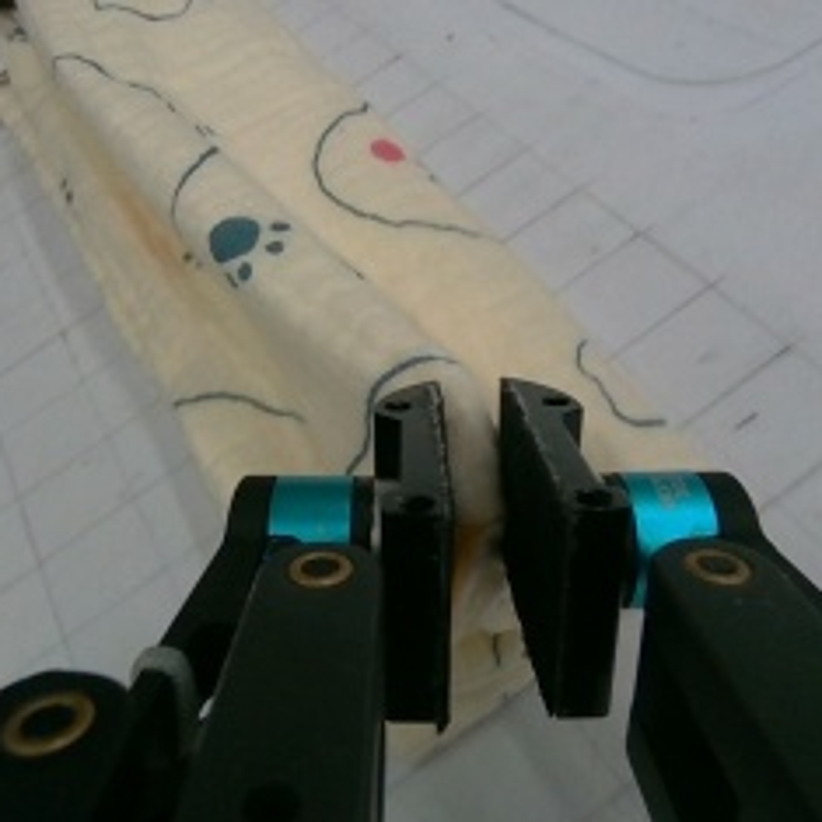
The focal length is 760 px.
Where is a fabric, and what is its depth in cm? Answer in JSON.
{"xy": [313, 288], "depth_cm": 15.0}
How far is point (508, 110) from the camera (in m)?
0.189
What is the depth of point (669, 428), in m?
0.133
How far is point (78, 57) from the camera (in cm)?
22.1
